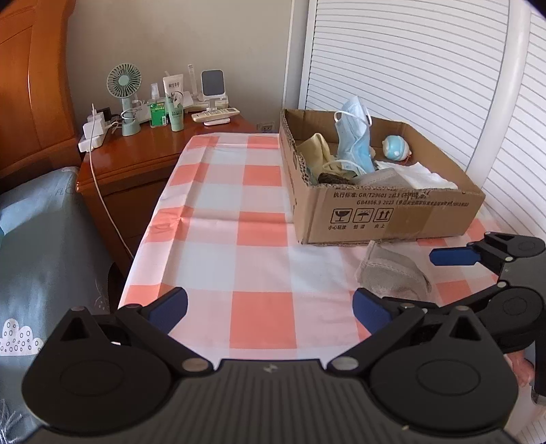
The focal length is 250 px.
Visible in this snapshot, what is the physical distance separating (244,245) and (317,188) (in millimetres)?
101

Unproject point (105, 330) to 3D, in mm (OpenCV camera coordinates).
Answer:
(-63, 39, 77)

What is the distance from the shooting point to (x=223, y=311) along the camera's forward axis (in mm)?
213

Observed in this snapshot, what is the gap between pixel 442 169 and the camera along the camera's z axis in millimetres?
326

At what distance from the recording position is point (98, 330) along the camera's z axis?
0.215 feet

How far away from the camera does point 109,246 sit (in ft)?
1.888

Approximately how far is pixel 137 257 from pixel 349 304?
227mm

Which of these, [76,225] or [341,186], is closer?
[341,186]

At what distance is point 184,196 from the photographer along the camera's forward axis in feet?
1.033

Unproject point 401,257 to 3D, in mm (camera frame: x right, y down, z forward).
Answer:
(131, 27, 227)

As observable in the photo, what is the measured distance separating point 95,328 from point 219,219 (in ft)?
0.760

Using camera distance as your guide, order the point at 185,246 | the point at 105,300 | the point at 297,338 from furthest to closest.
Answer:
the point at 105,300
the point at 185,246
the point at 297,338

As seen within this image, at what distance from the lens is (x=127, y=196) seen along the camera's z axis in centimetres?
53.0

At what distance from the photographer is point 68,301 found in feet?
1.059

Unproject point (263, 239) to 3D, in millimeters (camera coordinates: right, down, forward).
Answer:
(-6, 11, 278)

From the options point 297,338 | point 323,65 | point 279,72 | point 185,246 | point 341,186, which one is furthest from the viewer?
point 279,72

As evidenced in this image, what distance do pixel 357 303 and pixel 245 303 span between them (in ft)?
0.387

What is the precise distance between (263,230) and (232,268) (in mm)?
62

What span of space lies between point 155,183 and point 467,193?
0.591 metres

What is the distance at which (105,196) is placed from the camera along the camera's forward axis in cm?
49.8

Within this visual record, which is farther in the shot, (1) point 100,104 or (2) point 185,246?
(1) point 100,104

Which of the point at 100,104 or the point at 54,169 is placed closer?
the point at 54,169

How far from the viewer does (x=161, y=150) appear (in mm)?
538
